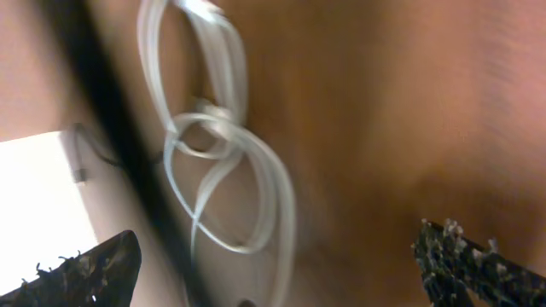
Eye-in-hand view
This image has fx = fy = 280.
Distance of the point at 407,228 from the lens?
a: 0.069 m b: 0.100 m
b: 0.100 m
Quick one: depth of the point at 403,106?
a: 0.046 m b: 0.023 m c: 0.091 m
c: 0.091 m
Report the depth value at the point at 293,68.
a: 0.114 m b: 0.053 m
a: 0.114 m
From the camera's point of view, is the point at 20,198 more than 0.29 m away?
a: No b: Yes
b: Yes
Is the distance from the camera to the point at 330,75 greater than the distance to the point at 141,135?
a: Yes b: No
b: No
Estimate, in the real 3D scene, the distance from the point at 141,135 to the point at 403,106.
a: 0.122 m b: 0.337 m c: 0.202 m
c: 0.202 m
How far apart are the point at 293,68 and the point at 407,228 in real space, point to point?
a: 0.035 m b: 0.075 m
b: 0.075 m
